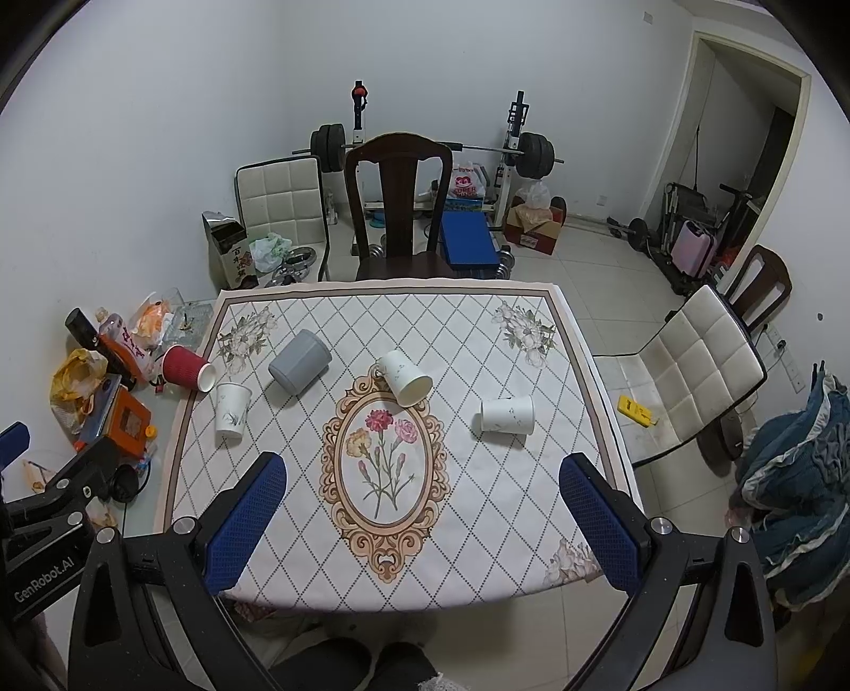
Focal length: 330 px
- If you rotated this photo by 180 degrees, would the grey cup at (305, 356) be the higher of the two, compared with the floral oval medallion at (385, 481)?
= no
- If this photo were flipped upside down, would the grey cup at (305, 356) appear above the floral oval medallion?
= no
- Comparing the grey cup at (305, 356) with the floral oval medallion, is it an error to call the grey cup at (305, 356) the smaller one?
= no
